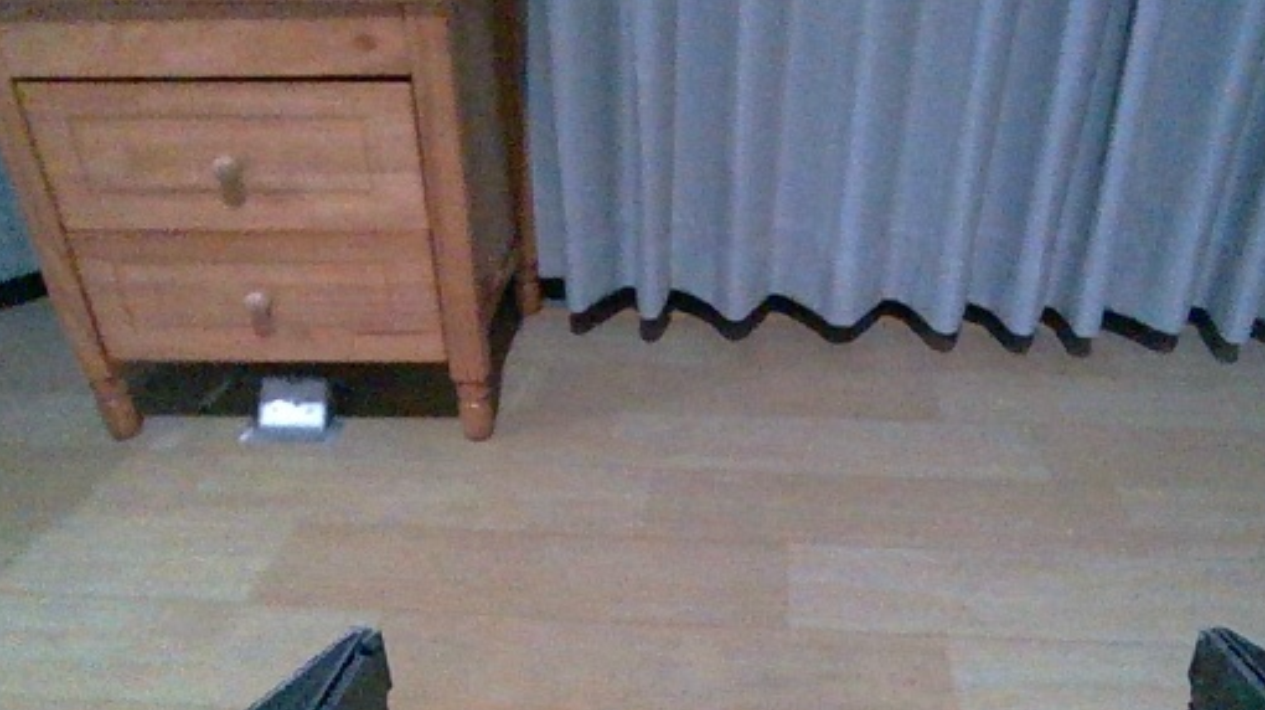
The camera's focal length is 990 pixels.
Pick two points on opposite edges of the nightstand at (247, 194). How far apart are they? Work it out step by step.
True span: about 54.4 cm
Edges: (24, 206), (527, 181)
Span in pixels = sqrt((527 - 24)^2 + (206 - 181)^2) = 504 px
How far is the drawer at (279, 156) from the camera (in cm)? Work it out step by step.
True span: about 36.7 cm
Edges: (40, 156), (417, 156)
Span in pixels = 417 - 40 = 377 px
Distance from the camera = focal length * true span / span in pixels = 990 * 36.7 / 377 = 96.4 cm
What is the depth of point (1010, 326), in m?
1.335
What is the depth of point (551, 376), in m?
1.311
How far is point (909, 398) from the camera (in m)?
1.263
